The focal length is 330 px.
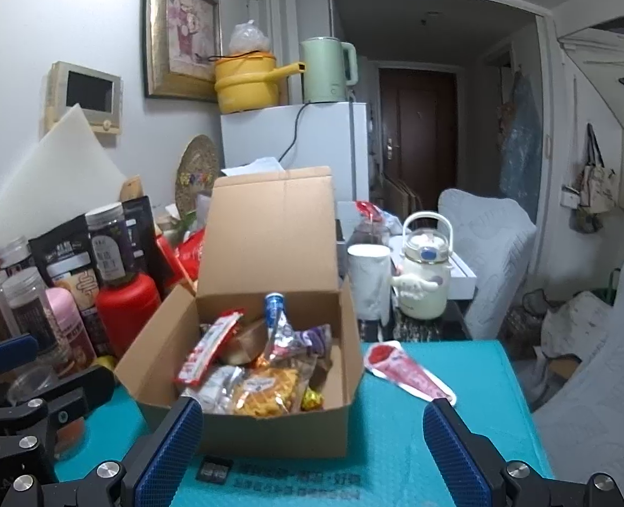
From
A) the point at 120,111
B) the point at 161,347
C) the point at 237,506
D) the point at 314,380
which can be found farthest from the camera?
the point at 120,111

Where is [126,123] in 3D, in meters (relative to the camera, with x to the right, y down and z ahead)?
(-0.468, -0.354, 0.713)

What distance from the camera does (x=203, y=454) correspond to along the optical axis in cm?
31.8

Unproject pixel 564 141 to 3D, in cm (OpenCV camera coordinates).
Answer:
(139.6, -70.5, 139.9)

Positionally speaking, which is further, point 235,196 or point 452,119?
point 452,119

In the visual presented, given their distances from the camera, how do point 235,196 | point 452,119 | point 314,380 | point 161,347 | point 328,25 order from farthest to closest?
1. point 452,119
2. point 328,25
3. point 235,196
4. point 314,380
5. point 161,347

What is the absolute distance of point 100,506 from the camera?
0.05 meters

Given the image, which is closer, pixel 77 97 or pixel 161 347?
pixel 161 347

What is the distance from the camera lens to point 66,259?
441 mm

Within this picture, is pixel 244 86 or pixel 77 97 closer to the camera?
pixel 77 97

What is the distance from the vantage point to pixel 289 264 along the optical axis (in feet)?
1.70

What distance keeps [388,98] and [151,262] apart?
366.2 centimetres

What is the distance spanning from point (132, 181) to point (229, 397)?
1.248 feet

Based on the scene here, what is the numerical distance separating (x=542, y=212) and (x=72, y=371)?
2.10m

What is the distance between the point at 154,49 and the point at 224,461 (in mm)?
958

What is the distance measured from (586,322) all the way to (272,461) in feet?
5.20

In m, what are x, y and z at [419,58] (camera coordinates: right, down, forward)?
(1.140, -2.186, 3.047)

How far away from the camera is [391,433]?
33.9cm

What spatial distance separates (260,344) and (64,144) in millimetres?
546

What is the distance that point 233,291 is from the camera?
0.50 m

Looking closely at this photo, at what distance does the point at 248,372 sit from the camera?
0.41 metres

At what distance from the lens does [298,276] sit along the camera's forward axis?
508mm

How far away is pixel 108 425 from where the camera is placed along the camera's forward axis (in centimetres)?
35.3
